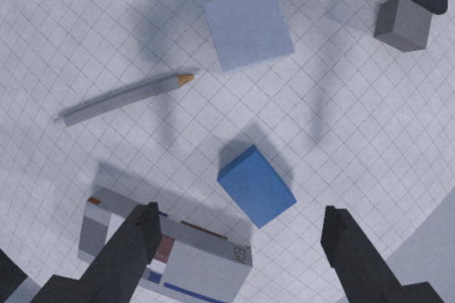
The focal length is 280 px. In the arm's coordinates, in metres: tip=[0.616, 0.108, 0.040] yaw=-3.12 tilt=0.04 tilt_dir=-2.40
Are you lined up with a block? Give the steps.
Block: pixel (256, 186)
Going straight down, the gripper lands at: (240, 201)
Gap right in the picture ≈ 0.011 m
Gap up in the picture ≈ 0.011 m
Picture right, in the arm's axes = (cos(yaw), sin(yaw)) = (cos(-3.12), sin(-3.12)) = (-1.000, -0.022)
Picture up, in the arm's axes = (-sin(yaw), cos(yaw)) = (0.022, -1.000)
Move = gap right × picture right + gap up × picture up = 0.011 × (-1.000, -0.022) + 0.011 × (0.022, -1.000) = (-0.011, -0.011) m
New position = tip + move = (0.616, 0.108) + (-0.011, -0.011) = (0.605, 0.097) m
Distance to move = √((-0.011)² + (-0.011)²) = 0.016 m
Lined up (within 0.02 m)? 0.016 < 0.02, so yes
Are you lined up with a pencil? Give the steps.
Pencil: pixel (122, 99)
Going straight down, the gripper lands at: (240, 201)
Gap right in the picture ≈ -0.084 m
Gap up in the picture ≈ 0.070 m
Picture right, in the arm's axes = (cos(yaw), sin(yaw)) = (cos(-3.12), sin(-3.12)) = (-1.000, -0.022)
Picture up, in the arm's axes = (-sin(yaw), cos(yaw)) = (0.022, -1.000)
Move = gap right × picture right + gap up × picture up = -0.084 × (-1.000, -0.022) + 0.070 × (0.022, -1.000) = (0.086, -0.068) m
New position = tip + move = (0.616, 0.108) + (0.086, -0.068) = (0.702, 0.040) m
Distance to move = √(0.086² + (-0.068)²) = 0.110 m
Lined up (within 0.02 m)? 0.110 ≥ 0.02, so no
